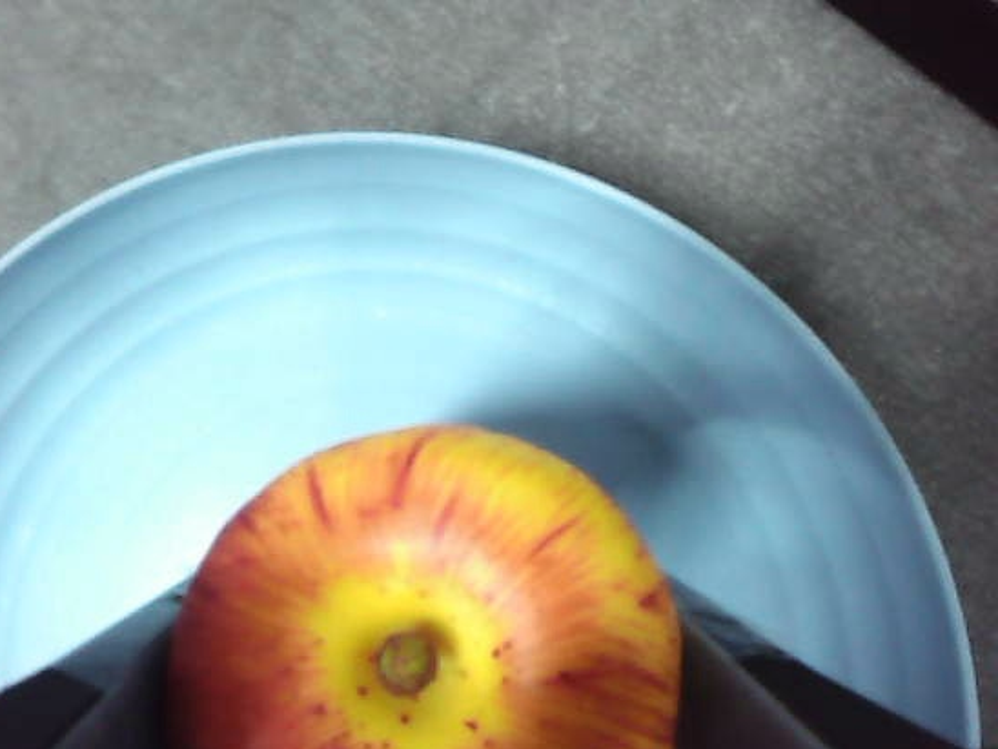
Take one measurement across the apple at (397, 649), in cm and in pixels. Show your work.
True size ~ 6.1 cm
Endpoints: (170, 649), (680, 649)
Apparent size = 680 - 170 = 510 px
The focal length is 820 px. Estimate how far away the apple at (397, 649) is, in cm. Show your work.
Depth = focal length * true size / apparent size = 820 * 6.1 / 510 = 9.8 cm
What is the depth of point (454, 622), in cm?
9.0
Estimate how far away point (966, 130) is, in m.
0.153
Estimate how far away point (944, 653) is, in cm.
13.1
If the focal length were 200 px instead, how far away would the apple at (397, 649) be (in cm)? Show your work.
Depth = focal length * true size / apparent size = 200 * 6.1 / 510 = 2.4 cm
